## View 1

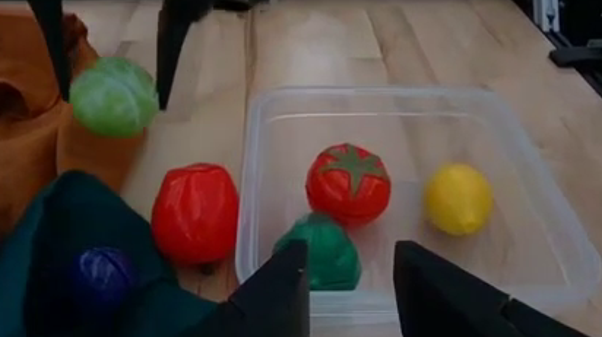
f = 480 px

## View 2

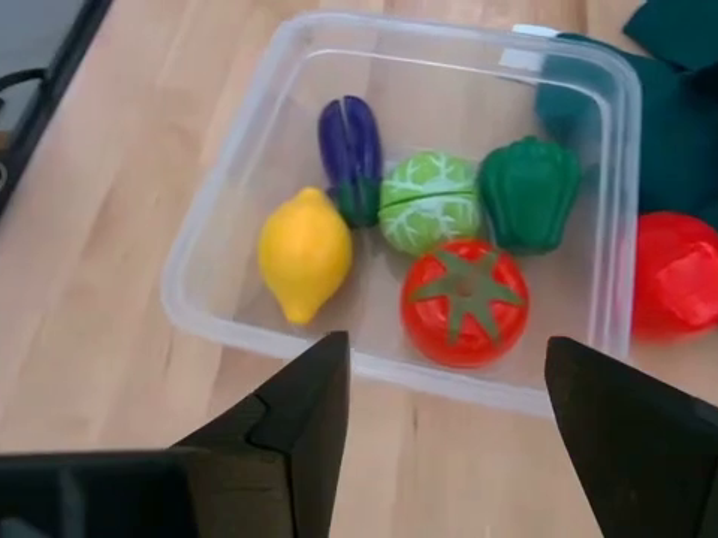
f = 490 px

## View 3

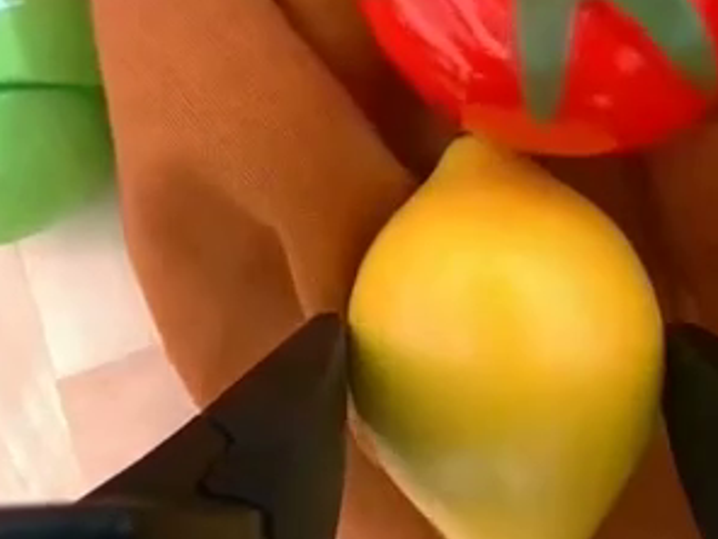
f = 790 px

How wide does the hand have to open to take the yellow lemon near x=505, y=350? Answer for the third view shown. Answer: Maybe 4.1 centimeters.
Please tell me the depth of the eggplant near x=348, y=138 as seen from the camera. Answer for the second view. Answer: I'd say 24.1 centimeters.
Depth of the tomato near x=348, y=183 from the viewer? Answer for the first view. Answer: 28.2 centimeters from the camera.
